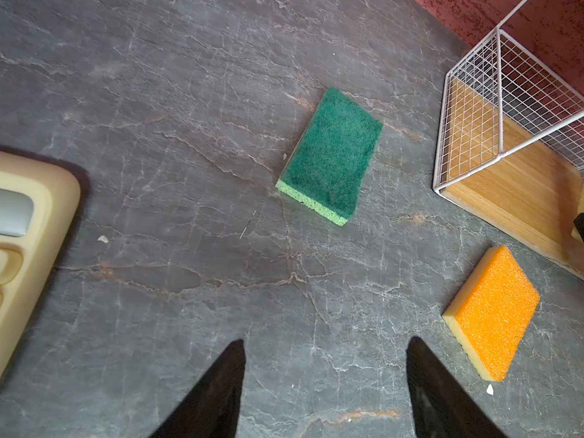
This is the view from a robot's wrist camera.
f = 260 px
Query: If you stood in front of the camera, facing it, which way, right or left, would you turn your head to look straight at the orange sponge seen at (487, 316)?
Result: left
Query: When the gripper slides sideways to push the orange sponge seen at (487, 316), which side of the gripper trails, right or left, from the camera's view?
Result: left
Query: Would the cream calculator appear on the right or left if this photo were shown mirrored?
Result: right
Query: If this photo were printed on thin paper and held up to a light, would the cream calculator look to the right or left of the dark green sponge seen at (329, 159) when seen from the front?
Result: left
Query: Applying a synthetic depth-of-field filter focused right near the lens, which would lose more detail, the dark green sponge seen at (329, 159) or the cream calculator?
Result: the dark green sponge
